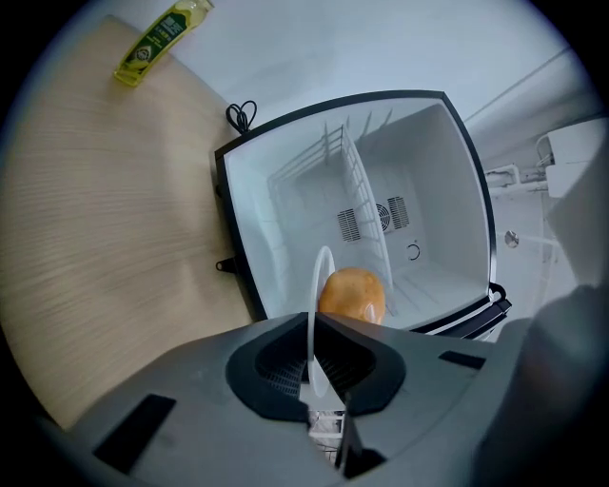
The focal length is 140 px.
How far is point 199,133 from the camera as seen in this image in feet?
0.66

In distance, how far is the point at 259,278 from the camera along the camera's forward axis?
0.749 ft

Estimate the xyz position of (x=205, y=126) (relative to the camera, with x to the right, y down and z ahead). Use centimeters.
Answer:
(-21.3, -24.6, 21.5)

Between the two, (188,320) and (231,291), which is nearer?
(188,320)

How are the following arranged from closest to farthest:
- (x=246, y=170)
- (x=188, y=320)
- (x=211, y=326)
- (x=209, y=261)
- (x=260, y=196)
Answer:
(x=188, y=320), (x=211, y=326), (x=209, y=261), (x=246, y=170), (x=260, y=196)

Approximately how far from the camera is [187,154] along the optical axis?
0.578 feet

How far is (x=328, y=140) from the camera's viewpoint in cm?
23.7

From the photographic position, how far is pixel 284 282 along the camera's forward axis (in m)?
0.31

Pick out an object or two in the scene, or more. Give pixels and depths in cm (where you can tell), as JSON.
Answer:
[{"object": "food", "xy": [352, 295], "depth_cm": 11.4}, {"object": "plate", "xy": [316, 286]}]

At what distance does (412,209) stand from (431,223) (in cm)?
6.4

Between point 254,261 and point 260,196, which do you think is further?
point 260,196

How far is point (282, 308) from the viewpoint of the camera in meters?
0.26

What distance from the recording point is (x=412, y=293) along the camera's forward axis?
25.1 centimetres

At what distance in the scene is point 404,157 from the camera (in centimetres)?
29.9

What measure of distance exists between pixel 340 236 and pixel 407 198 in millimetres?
219

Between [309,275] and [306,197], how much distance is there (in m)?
0.22

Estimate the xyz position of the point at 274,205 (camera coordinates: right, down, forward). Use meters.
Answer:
(-0.082, -0.098, 0.363)

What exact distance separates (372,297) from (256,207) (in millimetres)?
253
